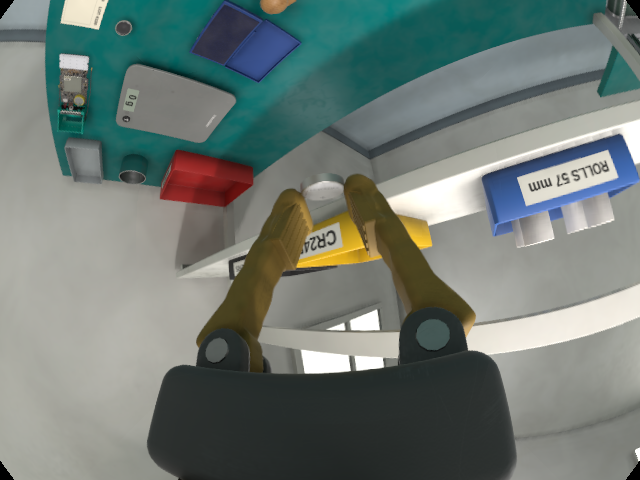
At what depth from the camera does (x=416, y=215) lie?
253mm

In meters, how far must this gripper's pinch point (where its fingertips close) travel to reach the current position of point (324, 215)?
0.097

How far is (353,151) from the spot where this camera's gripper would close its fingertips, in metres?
1.840

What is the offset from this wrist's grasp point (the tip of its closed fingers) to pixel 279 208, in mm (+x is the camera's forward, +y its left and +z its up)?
(-13, 26, -5)

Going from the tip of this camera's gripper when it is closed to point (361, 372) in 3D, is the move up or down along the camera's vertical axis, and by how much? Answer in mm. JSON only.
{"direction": "down", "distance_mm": 48}

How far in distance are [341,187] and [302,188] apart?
21 millimetres

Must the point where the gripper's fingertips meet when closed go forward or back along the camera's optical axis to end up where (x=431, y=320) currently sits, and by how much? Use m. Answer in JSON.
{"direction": "back", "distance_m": 0.080}

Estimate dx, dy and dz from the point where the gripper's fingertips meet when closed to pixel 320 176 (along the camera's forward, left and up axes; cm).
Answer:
(-1.9, 0.4, 1.1)

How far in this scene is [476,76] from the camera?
1.042 m

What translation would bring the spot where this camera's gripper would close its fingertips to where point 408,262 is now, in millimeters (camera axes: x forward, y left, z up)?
(-59, -25, -29)

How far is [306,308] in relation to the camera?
1.061m

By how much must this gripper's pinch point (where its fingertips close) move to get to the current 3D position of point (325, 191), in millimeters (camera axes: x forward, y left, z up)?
(-8, 1, 5)

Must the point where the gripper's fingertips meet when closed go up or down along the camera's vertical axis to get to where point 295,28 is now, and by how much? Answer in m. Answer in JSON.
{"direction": "up", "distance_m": 0.295}

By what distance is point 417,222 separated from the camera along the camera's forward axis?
26.1 cm

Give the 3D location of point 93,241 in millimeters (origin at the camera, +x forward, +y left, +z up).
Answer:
(467, 677, -4)

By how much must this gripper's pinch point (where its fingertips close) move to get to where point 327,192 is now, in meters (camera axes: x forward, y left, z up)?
(-0.007, 0.000, 0.005)

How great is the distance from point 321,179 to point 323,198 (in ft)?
0.069

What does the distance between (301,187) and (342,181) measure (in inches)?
0.87

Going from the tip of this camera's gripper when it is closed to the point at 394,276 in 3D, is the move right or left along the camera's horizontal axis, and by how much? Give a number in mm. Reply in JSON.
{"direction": "right", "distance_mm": 23}

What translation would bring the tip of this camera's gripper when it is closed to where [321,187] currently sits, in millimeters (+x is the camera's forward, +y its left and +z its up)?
(-14, 4, 6)
